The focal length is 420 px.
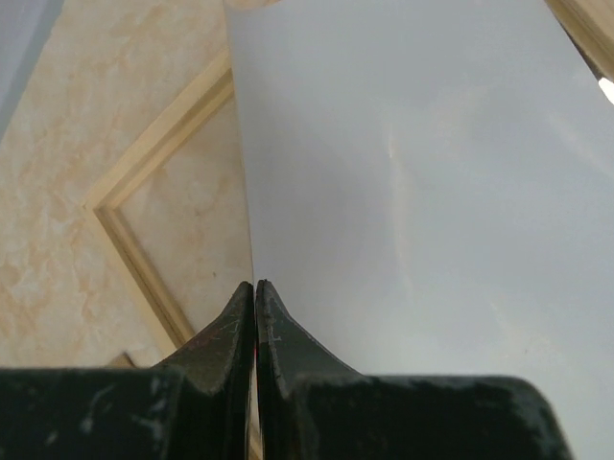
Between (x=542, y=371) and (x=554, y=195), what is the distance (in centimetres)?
9.7

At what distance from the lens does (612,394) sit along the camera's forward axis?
227mm

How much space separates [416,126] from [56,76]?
298mm

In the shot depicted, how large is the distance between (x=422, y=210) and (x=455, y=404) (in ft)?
0.727

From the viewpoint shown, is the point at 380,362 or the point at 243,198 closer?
the point at 380,362

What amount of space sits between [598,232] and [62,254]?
0.389 meters

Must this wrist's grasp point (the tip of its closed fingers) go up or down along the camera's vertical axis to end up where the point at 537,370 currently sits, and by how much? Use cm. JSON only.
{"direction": "down", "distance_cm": 5.6}

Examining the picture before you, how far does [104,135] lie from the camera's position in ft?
1.057

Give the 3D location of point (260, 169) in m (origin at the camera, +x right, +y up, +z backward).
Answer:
(-0.031, 0.040, -0.274)

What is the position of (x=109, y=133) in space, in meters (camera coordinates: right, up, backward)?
(-0.159, 0.078, -0.321)

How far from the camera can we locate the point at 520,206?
23.2 cm

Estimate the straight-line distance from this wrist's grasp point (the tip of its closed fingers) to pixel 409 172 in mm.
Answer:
135

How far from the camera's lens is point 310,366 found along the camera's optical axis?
0.252 ft

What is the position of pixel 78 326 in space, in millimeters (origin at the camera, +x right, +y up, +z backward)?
(-207, -87, -356)

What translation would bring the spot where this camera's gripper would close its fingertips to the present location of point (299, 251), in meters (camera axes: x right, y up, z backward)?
(0.013, 0.007, -0.123)

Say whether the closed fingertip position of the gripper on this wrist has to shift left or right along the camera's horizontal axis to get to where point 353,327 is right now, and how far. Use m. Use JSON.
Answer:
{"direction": "right", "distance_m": 0.047}

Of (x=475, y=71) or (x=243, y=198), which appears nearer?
(x=475, y=71)

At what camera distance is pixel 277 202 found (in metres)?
0.273

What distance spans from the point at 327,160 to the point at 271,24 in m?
0.092

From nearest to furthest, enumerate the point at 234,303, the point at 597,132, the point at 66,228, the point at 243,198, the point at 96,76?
the point at 234,303, the point at 597,132, the point at 243,198, the point at 96,76, the point at 66,228

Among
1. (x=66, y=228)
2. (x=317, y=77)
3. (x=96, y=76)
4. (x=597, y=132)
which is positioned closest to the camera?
(x=597, y=132)

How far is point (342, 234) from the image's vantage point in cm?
26.1

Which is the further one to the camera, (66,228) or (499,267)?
(66,228)

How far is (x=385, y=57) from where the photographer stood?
0.239 meters

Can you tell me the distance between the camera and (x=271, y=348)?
0.284 ft

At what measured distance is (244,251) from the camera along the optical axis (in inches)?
11.61

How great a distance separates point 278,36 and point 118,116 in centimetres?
14.8
